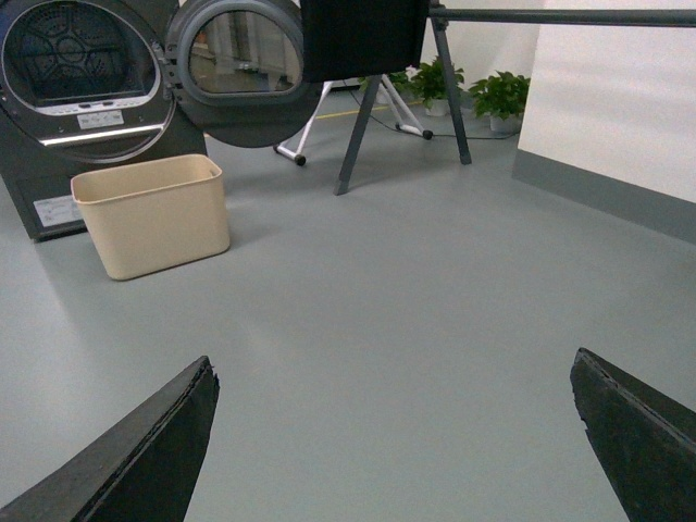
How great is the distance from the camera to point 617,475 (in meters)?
0.085

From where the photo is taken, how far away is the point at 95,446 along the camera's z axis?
0.236ft

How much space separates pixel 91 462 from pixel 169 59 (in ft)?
4.691

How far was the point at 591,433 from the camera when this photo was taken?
9.2cm

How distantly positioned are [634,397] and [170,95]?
1487 mm

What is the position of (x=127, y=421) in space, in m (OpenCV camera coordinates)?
(-0.040, 0.028, 0.078)

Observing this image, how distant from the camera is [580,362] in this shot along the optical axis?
0.098 meters

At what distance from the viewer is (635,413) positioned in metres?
0.079

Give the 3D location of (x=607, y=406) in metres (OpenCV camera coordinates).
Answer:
(0.052, 0.028, 0.086)

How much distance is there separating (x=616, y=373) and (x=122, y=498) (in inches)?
3.67

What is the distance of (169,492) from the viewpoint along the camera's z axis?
79mm

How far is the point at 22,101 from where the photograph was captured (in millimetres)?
1152

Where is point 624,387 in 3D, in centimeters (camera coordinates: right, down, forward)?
(5.3, 2.3, 8.3)

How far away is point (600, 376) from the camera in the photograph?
0.291 ft

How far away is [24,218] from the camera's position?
1.265 m
